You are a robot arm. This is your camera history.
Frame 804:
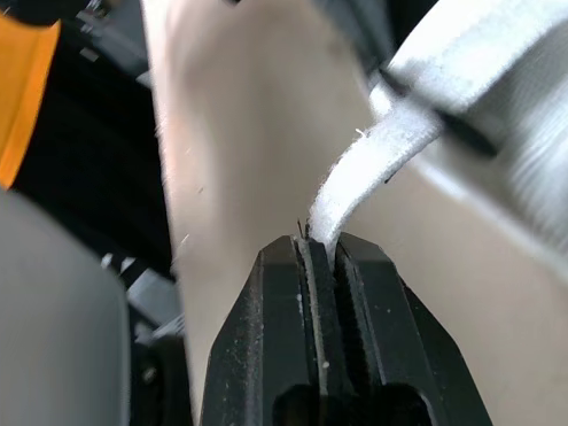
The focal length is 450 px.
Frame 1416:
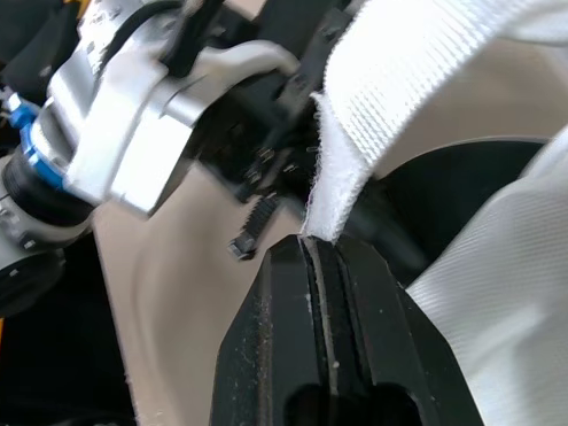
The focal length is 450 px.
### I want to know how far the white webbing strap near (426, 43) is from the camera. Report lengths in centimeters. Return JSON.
{"answer_cm": 7.1}

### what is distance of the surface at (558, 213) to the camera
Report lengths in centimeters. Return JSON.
{"answer_cm": 12.8}

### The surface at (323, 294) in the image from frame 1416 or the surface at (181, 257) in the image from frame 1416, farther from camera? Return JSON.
{"answer": "surface at (181, 257) in the image from frame 1416"}

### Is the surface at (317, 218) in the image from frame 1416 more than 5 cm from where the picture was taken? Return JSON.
{"answer": true}

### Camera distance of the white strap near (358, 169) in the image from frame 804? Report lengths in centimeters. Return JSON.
{"answer_cm": 7.8}

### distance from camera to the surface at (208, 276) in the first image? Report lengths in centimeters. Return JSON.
{"answer_cm": 21.1}

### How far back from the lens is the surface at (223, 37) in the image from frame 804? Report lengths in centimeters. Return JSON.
{"answer_cm": 28.9}

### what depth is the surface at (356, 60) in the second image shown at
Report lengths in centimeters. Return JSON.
{"answer_cm": 8.0}

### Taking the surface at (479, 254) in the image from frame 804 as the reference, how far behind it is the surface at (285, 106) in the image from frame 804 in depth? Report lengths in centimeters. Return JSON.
{"answer_cm": 8.8}

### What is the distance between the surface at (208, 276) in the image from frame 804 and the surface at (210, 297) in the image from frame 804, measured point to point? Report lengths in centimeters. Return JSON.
{"answer_cm": 1.2}

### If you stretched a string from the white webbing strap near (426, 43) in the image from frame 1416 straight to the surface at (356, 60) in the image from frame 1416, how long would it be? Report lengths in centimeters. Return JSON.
{"answer_cm": 1.3}

